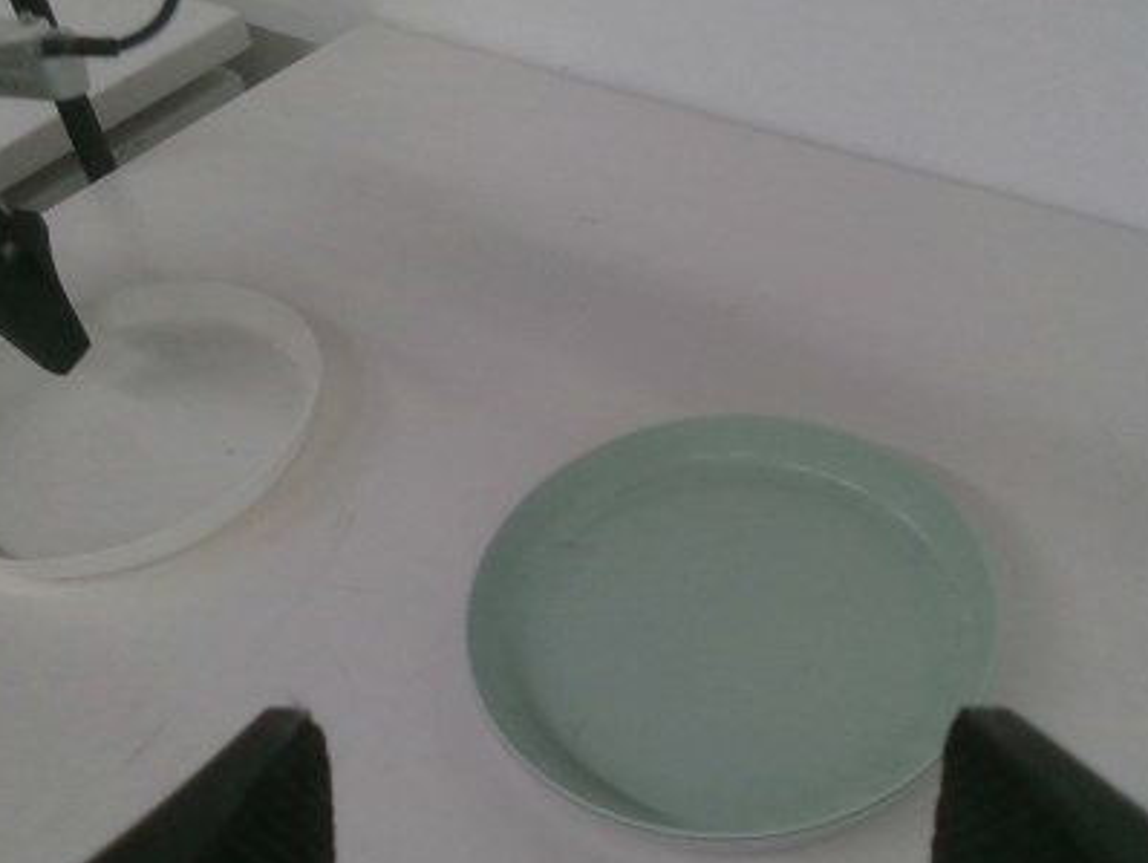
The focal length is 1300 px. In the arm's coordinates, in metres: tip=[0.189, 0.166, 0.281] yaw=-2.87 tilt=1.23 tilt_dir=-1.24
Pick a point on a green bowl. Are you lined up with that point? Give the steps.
Green bowl: pixel (728, 616)
Going straight down, the gripper lands: below the image
Error right in the image ≈ 0.012 m
Error up in the image ≈ 0.256 m
Image right, in the arm's axes = (cos(yaw), sin(yaw)) = (cos(-2.87), sin(-2.87)) = (-0.963, -0.268)
Image up, in the arm's axes = (-sin(yaw), cos(yaw)) = (0.268, -0.963)
Move = error right × image right + error up × image up = 0.012 × (-0.963, -0.268) + 0.256 × (0.268, -0.963) = (0.057, -0.250) m
Target = tip + move = (0.189, 0.166) + (0.057, -0.250) = (0.246, -0.084) m
Distance to move = √(0.057² + (-0.250)²) = 0.256 m
Lined up (within 0.02 m)? 0.256 ≥ 0.02, so no
